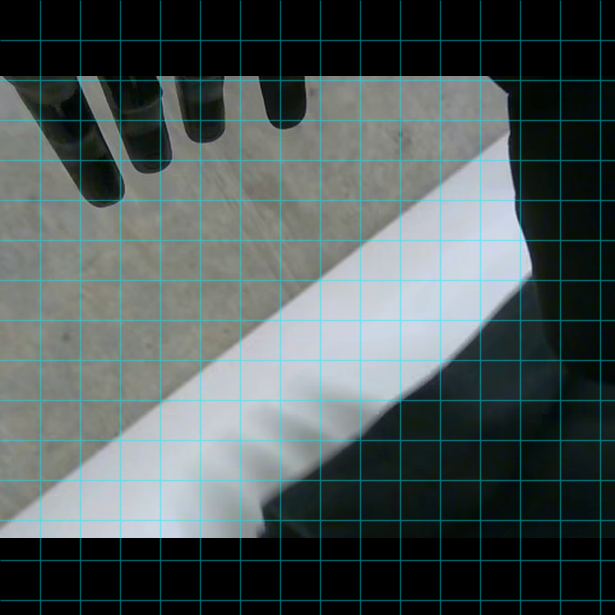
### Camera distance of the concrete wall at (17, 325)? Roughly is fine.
16 in.

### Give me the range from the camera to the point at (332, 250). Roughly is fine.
22 in.

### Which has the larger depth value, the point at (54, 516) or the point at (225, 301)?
The point at (225, 301).

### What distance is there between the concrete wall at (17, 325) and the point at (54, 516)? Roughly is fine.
6 in.

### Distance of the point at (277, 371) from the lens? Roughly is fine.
15 in.

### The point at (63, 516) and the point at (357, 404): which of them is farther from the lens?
The point at (63, 516).

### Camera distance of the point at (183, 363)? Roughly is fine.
19 in.

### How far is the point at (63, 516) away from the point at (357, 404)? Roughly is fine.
10 in.

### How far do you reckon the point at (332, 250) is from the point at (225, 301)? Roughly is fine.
5 in.

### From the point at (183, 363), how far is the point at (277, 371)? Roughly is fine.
5 in.

